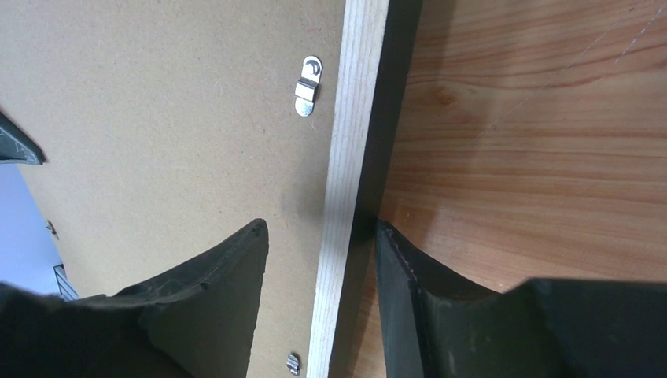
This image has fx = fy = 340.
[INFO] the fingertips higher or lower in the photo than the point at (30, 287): higher
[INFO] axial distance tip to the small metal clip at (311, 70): 1.8 in
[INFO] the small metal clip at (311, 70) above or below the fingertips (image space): above
